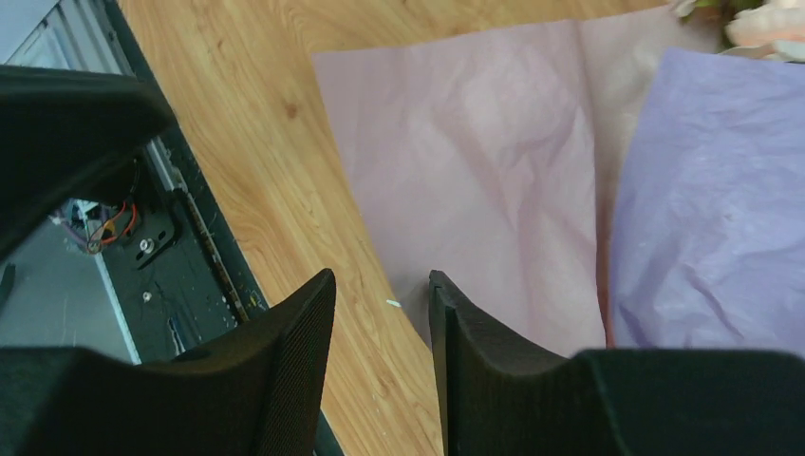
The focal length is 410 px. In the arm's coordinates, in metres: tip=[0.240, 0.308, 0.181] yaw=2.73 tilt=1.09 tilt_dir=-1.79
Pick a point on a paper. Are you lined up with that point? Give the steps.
Paper: pixel (708, 241)
Going straight down, the gripper lands at: (465, 291)
Gap right in the picture ≈ 0.136 m
Gap up in the picture ≈ 0.022 m
Picture right, in the arm's axes = (cos(yaw), sin(yaw)) = (cos(2.73), sin(2.73)) = (-0.916, 0.400)
Picture up, in the arm's axes = (-sin(yaw), cos(yaw)) = (-0.400, -0.916)
Move = gap right * picture right + gap up * picture up = 0.136 * (-0.916, 0.400) + 0.022 * (-0.400, -0.916) = (-0.133, 0.034) m
Goal = tip + move = (0.240, 0.308) + (-0.133, 0.034) = (0.107, 0.342) m
Distance to move = sqrt((-0.133)^2 + 0.034^2) = 0.137 m
Lined up (within 0.02 m)? 0.137 >= 0.02, so no
